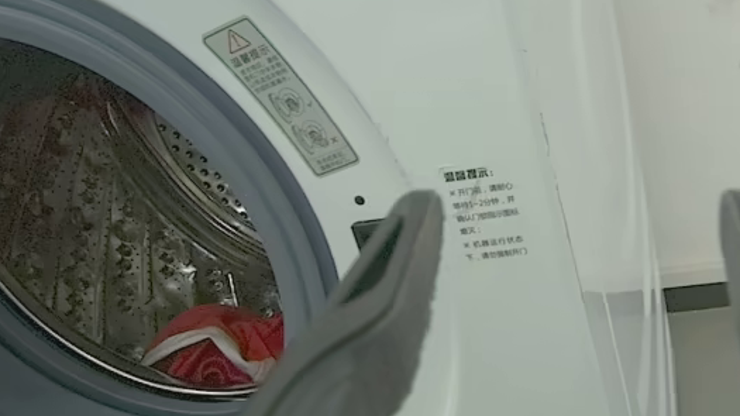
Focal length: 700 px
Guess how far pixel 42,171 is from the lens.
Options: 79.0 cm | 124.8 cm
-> 79.0 cm
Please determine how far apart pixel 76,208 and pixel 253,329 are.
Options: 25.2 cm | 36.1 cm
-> 25.2 cm
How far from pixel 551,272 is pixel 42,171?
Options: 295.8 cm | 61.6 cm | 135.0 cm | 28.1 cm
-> 61.6 cm
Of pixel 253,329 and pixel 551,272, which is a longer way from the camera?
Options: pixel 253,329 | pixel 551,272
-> pixel 253,329
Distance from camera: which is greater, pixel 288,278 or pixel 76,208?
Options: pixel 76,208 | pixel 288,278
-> pixel 76,208
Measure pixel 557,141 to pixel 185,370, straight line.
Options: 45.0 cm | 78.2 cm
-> 45.0 cm
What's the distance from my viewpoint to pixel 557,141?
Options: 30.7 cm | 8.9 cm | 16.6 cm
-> 30.7 cm
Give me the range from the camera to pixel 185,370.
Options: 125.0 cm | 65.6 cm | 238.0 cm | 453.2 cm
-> 65.6 cm
